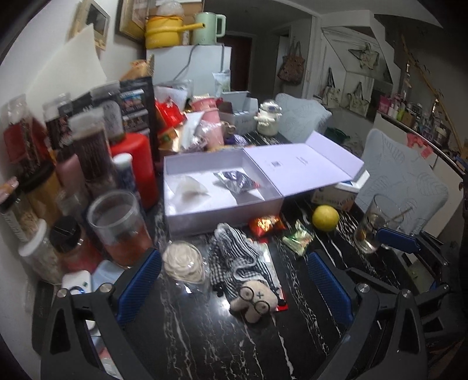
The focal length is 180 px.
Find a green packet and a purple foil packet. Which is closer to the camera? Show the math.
Green packet: at (298, 238), depth ≈ 31.4 cm
Purple foil packet: at (237, 181), depth ≈ 39.8 cm
Compare the depths: 31.4 < 39.8
Closer: green packet
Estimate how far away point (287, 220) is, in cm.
37.7
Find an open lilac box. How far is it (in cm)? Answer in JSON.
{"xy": [222, 216], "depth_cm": 32.1}
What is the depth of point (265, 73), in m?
2.809
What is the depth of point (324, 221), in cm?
32.5
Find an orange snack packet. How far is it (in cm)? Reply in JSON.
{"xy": [266, 224], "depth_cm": 32.4}
